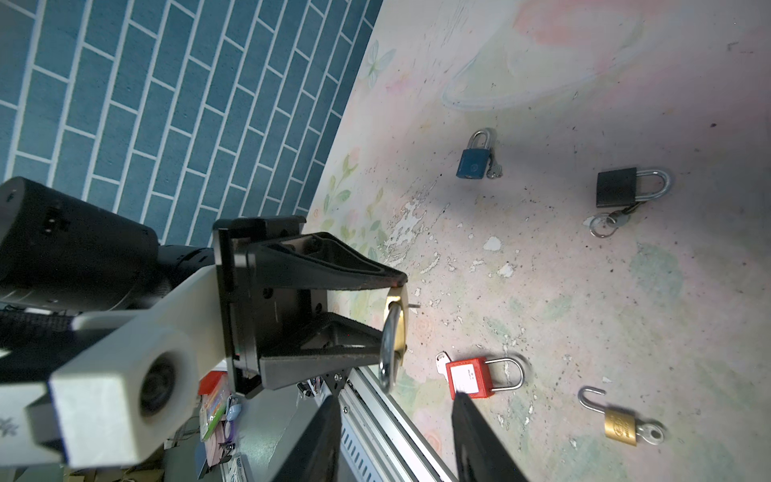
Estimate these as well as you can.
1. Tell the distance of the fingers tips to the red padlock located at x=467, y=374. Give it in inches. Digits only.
9.5
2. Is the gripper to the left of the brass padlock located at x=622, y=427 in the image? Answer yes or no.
yes
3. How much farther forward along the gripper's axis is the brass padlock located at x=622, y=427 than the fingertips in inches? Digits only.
2.9
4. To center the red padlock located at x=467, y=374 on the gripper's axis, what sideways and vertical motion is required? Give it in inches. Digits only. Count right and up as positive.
(3.4, -6.5)
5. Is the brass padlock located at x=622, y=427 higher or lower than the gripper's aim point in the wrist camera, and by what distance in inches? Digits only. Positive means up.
-5.2
